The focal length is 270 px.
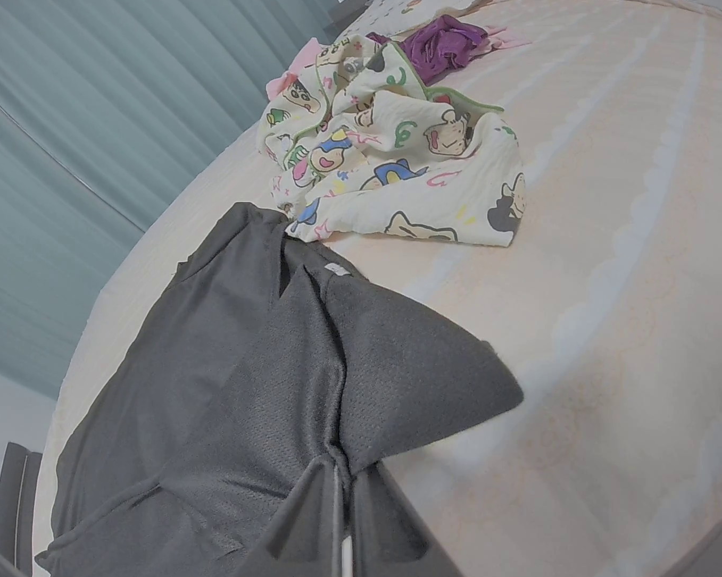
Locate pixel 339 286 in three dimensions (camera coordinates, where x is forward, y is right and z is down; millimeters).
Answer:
(150, -11, -1)

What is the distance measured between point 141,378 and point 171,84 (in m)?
1.530

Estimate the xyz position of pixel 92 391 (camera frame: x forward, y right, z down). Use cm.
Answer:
(34.0, -48.5, 17.7)

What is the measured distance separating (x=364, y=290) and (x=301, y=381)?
5.5cm

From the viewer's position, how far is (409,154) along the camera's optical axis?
19.9 centimetres

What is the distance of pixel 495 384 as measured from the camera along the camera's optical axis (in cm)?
9.8

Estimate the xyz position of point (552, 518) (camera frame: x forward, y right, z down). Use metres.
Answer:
(0.064, 0.067, 0.076)

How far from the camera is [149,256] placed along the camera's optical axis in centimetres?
61.1

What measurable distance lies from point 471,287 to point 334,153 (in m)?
0.147

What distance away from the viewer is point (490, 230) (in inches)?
5.54

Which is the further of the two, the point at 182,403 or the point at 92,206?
the point at 92,206

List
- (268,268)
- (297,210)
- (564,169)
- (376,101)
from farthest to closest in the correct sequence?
(297,210)
(268,268)
(376,101)
(564,169)

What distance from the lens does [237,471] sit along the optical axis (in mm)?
109

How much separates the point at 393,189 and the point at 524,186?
3.28 inches

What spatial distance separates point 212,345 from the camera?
0.205 meters

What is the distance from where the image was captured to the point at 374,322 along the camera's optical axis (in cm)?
12.5

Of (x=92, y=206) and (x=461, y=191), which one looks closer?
(x=461, y=191)

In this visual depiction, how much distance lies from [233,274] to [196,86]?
148.9cm

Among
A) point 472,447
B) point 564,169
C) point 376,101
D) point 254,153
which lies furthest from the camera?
point 254,153

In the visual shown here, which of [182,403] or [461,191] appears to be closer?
[461,191]

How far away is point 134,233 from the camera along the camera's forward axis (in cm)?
123.4

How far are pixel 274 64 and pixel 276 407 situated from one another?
5.763 feet

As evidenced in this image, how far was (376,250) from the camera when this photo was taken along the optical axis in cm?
18.6
